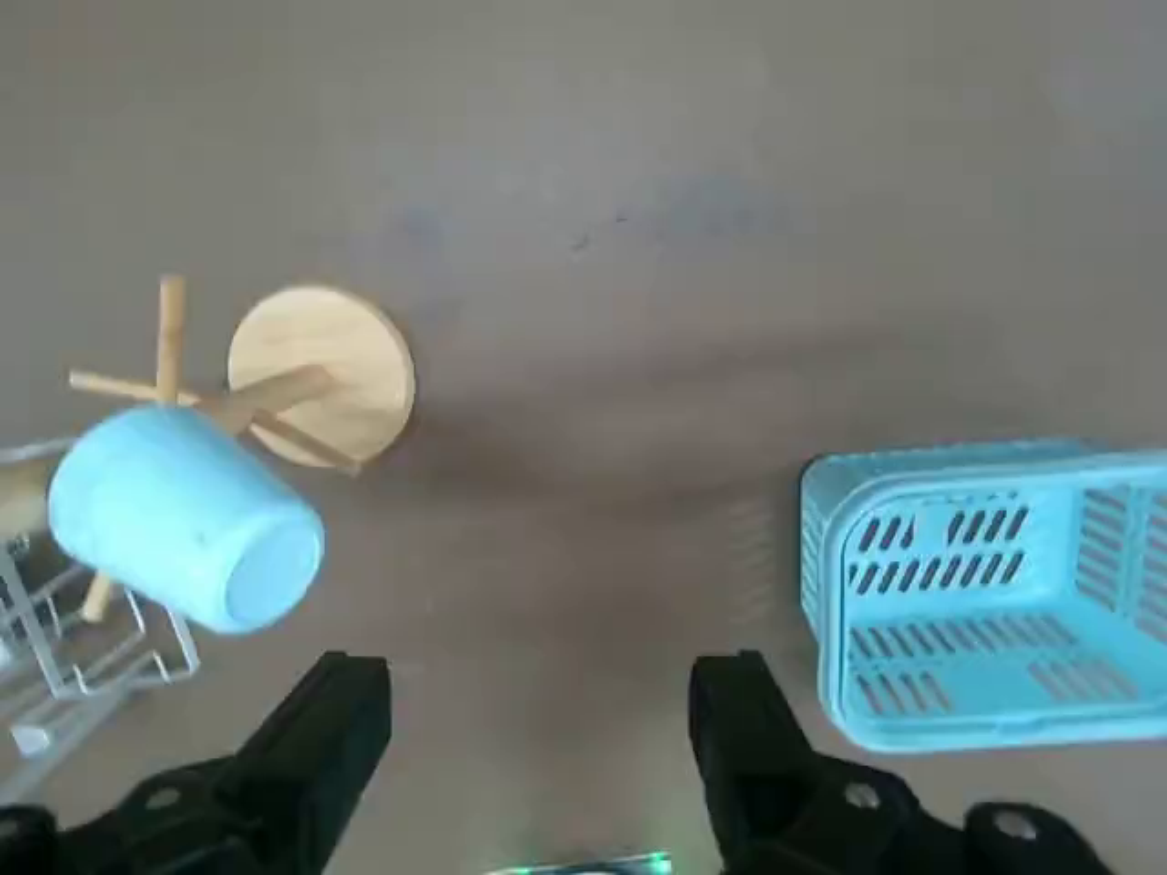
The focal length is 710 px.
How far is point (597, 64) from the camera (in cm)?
51.4
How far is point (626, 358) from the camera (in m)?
0.57
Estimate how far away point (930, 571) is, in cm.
61.2
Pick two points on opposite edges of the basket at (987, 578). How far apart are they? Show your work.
Physical size ~ 22.8 cm
Edge pixels: (979, 444), (996, 746)
Size in the image = sqrt((996 - 979)**2 + (746 - 444)**2) = 302 px
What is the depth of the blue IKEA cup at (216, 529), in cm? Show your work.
Physical size ~ 10.3 cm
Edge pixels: (72, 451), (312, 581)
Size in the image = sqrt((312 - 72)**2 + (581 - 451)**2) = 273 px
Depth = focal length * physical size / size in the image = 710 * 10.3 / 273 = 26.8 cm
